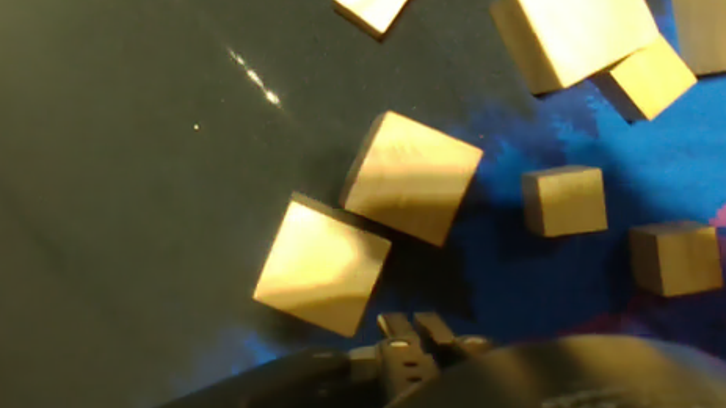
The depth of the small block located at (325, 256) is 0.323 m.
Side to side, the width of the small block located at (325, 256) is about 0.049 m.
